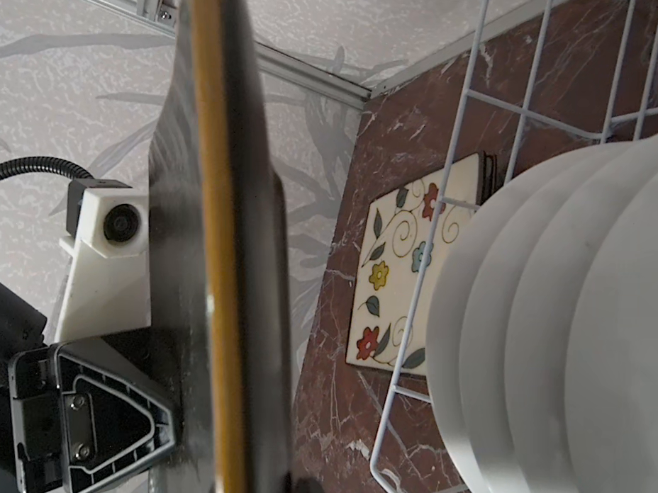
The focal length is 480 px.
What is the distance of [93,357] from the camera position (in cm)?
21.1

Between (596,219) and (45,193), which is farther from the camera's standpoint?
(45,193)

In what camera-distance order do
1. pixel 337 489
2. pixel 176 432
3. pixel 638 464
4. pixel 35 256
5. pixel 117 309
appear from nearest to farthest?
pixel 638 464 → pixel 176 432 → pixel 117 309 → pixel 337 489 → pixel 35 256

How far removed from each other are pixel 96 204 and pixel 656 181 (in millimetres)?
230

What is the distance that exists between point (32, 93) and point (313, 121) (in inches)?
18.29

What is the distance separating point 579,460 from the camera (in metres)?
0.175

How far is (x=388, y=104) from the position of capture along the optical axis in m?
0.760

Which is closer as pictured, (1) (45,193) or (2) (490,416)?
(2) (490,416)

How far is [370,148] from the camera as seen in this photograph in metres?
0.774

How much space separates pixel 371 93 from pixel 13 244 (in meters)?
0.641

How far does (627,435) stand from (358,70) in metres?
0.729

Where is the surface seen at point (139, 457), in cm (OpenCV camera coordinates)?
(-8.4, 8.6, 20.3)

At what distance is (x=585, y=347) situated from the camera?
177mm

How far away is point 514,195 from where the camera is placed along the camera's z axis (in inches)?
9.25

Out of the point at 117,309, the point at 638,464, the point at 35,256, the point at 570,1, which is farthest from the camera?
the point at 35,256

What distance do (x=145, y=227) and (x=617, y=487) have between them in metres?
0.218

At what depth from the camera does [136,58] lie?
732 mm

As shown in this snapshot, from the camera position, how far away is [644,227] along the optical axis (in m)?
0.176

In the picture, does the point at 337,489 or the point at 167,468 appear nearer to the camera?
the point at 167,468

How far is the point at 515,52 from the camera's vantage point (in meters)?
0.529

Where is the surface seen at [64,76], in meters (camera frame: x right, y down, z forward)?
(-0.416, -0.249, 0.688)

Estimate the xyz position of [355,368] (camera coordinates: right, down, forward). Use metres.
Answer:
(0.029, 0.151, 0.657)

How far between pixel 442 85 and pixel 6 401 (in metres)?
0.572
